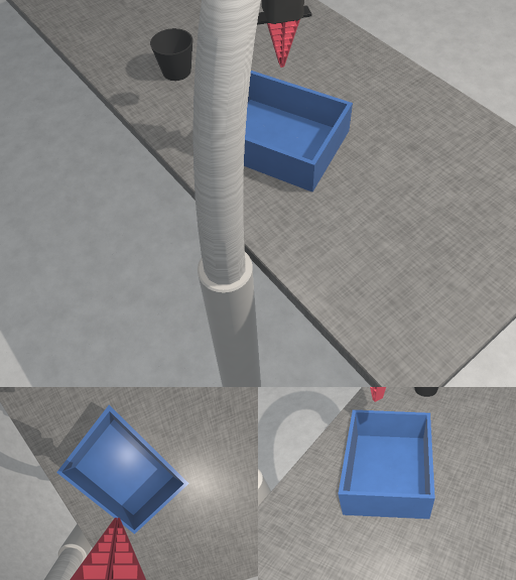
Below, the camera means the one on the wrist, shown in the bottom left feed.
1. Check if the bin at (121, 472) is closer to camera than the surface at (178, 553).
Yes
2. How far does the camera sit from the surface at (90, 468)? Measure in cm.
Roughly 34.6 cm
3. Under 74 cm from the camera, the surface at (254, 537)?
Yes
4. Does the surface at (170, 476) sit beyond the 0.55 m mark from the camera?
No
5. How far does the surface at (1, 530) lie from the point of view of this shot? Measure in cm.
Roughly 133.3 cm
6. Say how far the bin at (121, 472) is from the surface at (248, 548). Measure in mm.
Roughly 475 mm
